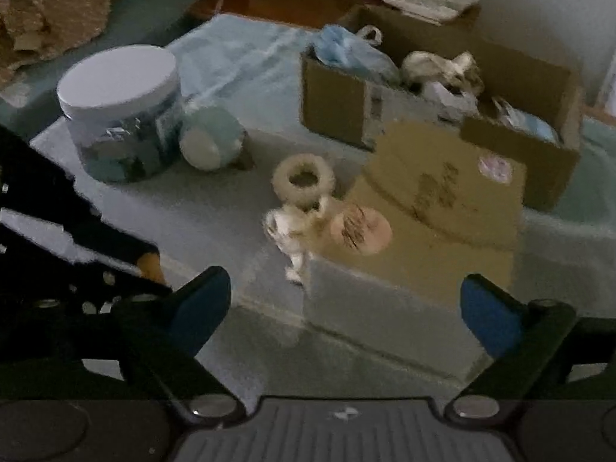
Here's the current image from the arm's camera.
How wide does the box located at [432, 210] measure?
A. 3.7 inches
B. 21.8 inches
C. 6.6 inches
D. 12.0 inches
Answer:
A
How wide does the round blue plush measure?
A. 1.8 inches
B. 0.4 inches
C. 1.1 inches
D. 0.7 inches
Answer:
A
